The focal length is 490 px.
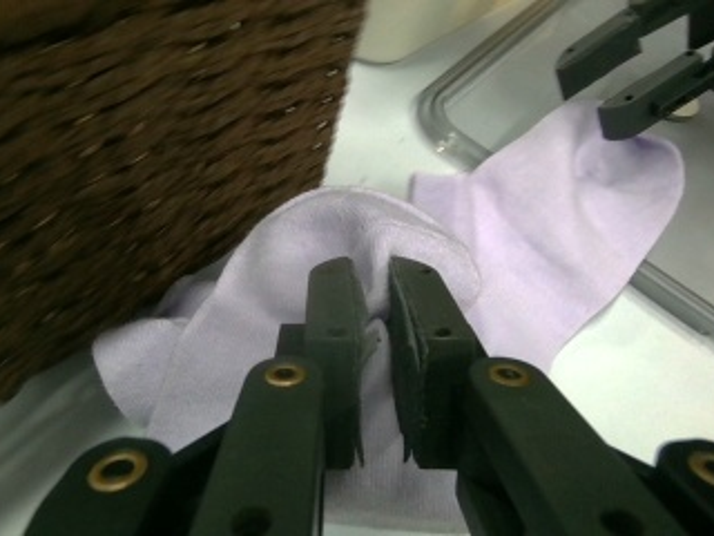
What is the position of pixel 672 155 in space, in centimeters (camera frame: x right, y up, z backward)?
(14.4, 5.2, -23.1)

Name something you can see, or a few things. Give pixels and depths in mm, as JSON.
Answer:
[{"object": "brown wicker basket", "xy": [74, 144], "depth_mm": 95}]

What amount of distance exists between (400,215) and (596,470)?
0.06 meters

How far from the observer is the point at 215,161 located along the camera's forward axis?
14.1 centimetres

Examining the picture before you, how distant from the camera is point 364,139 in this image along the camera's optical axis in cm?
23.2

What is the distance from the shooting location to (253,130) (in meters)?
0.14

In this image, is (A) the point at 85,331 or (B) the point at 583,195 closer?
(A) the point at 85,331

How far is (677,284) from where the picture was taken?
8.77 inches

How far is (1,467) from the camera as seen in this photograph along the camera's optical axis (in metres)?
0.13

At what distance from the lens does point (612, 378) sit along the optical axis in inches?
7.69

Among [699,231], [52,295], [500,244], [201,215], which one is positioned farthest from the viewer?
[699,231]

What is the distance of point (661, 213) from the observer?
0.739 ft

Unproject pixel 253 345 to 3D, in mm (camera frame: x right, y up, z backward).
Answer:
(-24, -18, -110)

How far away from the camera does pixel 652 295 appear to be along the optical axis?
21.8 cm

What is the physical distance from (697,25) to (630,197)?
0.11 m

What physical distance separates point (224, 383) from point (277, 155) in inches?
3.35

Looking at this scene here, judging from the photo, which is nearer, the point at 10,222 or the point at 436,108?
the point at 10,222

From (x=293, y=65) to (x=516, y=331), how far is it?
12.7 centimetres
